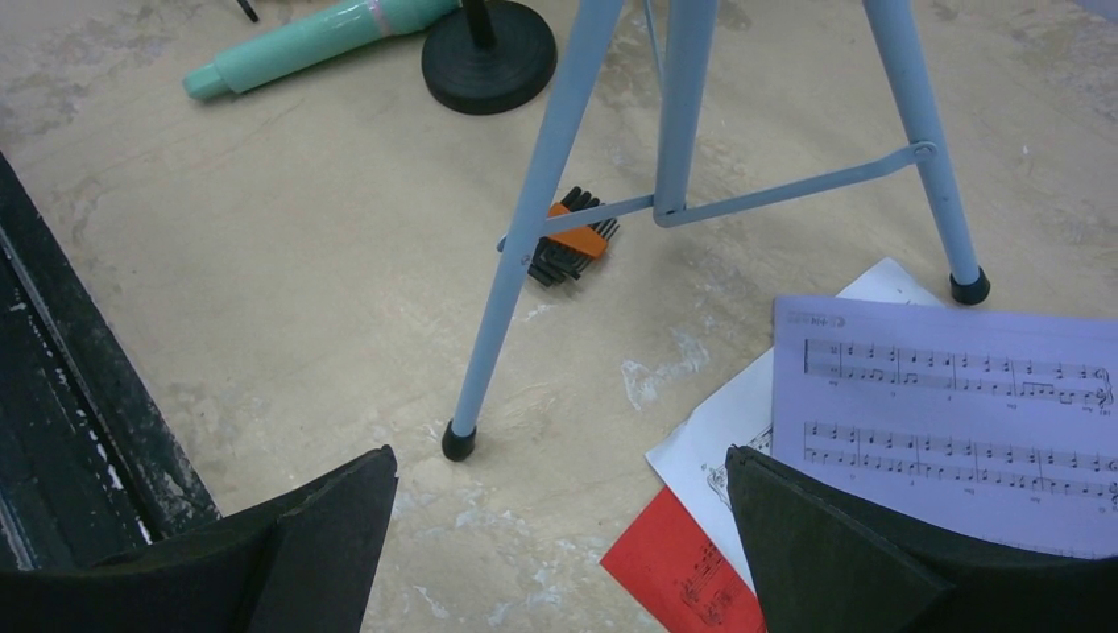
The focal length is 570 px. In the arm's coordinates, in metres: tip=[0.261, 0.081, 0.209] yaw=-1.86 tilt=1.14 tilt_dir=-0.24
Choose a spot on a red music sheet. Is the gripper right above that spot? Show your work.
Red music sheet: pixel (665, 563)
Going straight down, the gripper lands at: (595, 523)
Offset right in the image ~ 0.038 m
Offset up in the image ~ -0.022 m
Image right, in the arm's axes = (cos(yaw), sin(yaw)) = (cos(-1.86), sin(-1.86)) = (-0.285, -0.958)
Image up, in the arm's axes = (-sin(yaw), cos(yaw)) = (0.958, -0.285)
Move = offset right * image right + offset up * image up = 0.038 * (-0.285, -0.958) + (-0.022) * (0.958, -0.285) = (-0.032, -0.030) m
Goal = tip + move = (0.261, 0.081) + (-0.032, -0.030) = (0.229, 0.051) m
Length of the move = sqrt((-0.032)**2 + (-0.030)**2) = 0.044 m
Lined up (within 0.02 m)? 0.044 >= 0.02, so no
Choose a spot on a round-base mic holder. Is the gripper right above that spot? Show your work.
Round-base mic holder: pixel (491, 56)
Going straight down, the gripper lands at: (595, 523)
Offset right in the image ~ -0.072 m
Offset up in the image ~ 0.343 m
Image right, in the arm's axes = (cos(yaw), sin(yaw)) = (cos(-1.86), sin(-1.86)) = (-0.285, -0.958)
Image up, in the arm's axes = (-sin(yaw), cos(yaw)) = (0.958, -0.285)
Move = offset right * image right + offset up * image up = -0.072 * (-0.285, -0.958) + 0.343 * (0.958, -0.285) = (0.349, -0.029) m
Goal = tip + move = (0.261, 0.081) + (0.349, -0.029) = (0.610, 0.052) m
Length of the move = sqrt(0.349**2 + (-0.029)**2) = 0.350 m
Lined up (within 0.02 m)? 0.350 >= 0.02, so no
